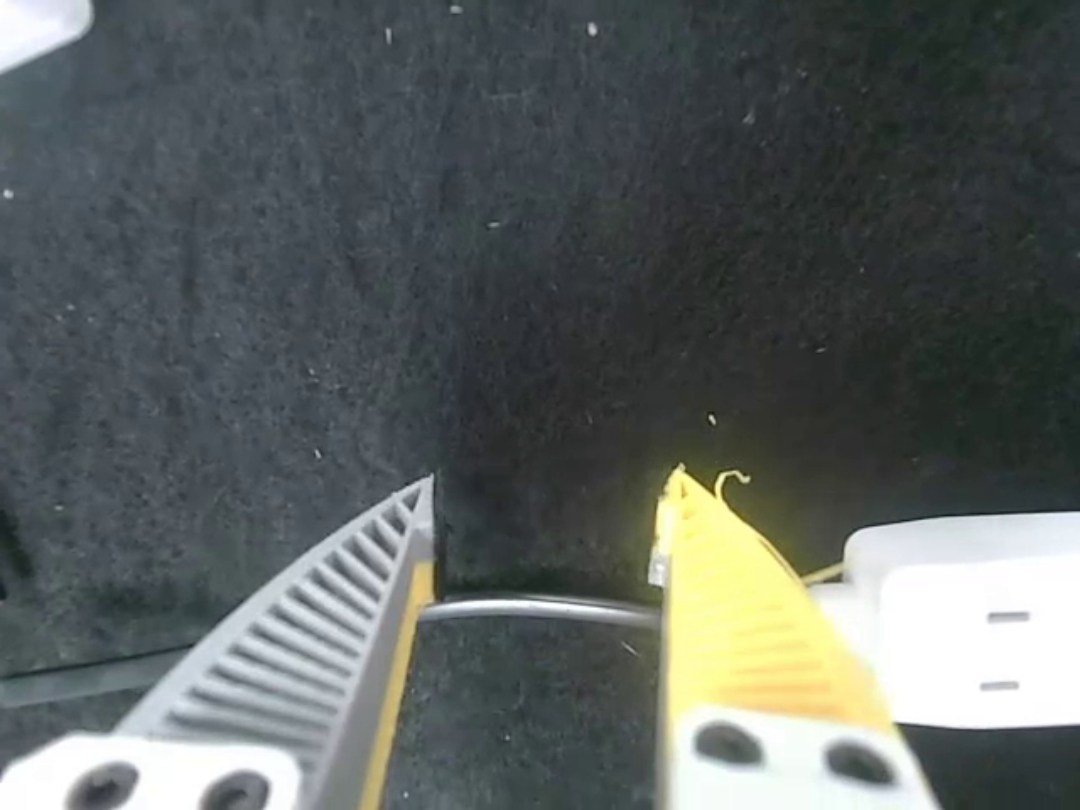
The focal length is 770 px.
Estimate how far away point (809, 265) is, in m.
0.12
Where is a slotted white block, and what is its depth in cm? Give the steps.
Position in the image: (962, 616)
Opposite edges: (946, 517), (946, 728)
Apparent span = 728 - 517 = 211 px
Physical span ~ 3.2 cm
Depth = focal length * physical span / apparent span = 770 * 3.2 / 211 = 11.7 cm
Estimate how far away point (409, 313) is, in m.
0.13
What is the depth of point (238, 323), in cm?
12.6
